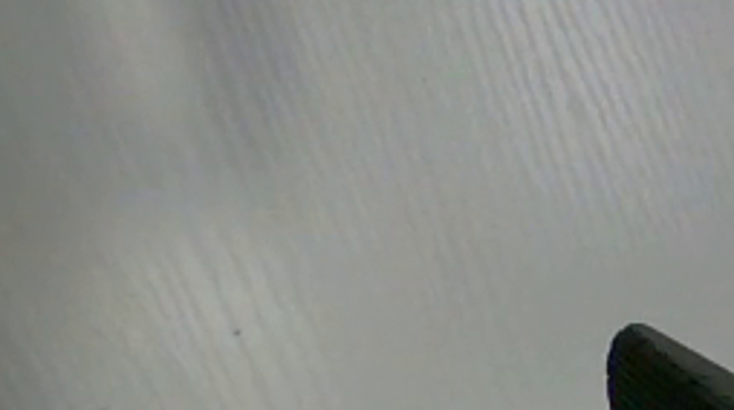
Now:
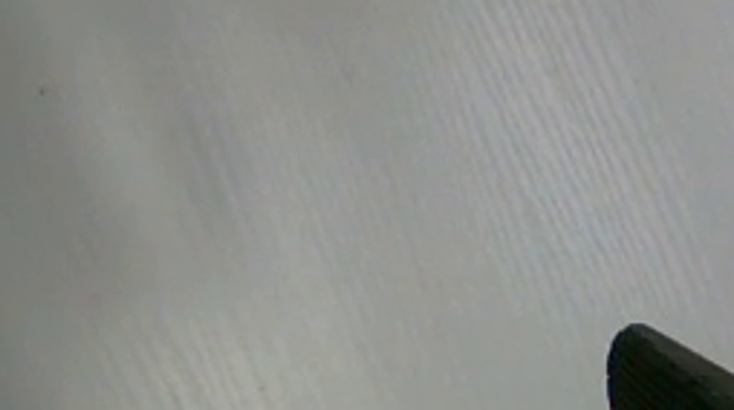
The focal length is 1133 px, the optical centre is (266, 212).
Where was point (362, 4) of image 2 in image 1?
out of view
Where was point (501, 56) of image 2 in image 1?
out of view
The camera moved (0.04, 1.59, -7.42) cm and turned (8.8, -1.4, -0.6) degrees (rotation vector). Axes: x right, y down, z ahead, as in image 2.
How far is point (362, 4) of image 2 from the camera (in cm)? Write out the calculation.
Same point in image 1: out of view, so can't triangulate
Estimated depth ≈ 32.5 cm
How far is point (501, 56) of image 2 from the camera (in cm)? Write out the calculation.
Same point in image 1: out of view, so can't triangulate
Estimated depth ≈ 33.4 cm
